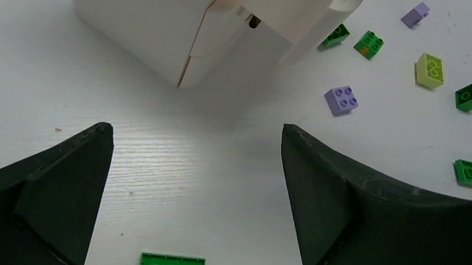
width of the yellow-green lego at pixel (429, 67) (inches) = 1.6
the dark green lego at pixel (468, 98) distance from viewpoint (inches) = 20.5
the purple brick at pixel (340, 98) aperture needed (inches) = 1.4
